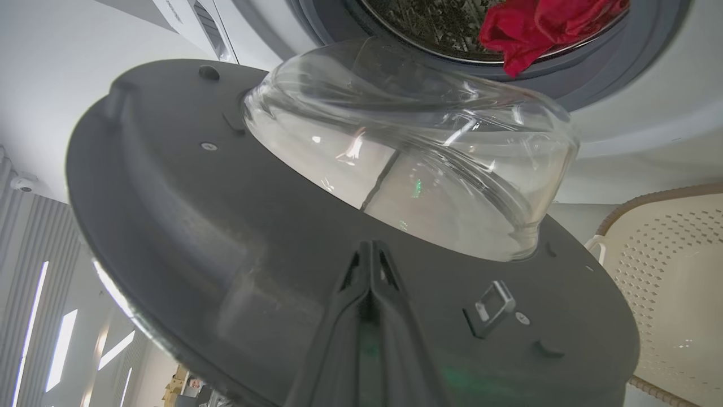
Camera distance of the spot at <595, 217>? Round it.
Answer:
56 cm
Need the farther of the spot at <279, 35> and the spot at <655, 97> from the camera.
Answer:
the spot at <279, 35>
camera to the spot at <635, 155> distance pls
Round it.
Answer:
31 cm
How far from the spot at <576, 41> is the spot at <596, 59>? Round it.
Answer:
3 cm
